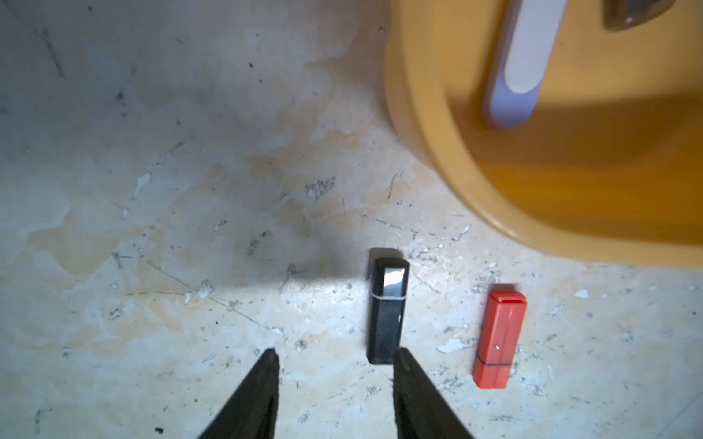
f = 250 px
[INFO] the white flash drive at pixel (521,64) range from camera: 9.7 centimetres
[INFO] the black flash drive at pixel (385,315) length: 5.7 centimetres
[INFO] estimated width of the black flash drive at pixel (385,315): 1.8 centimetres
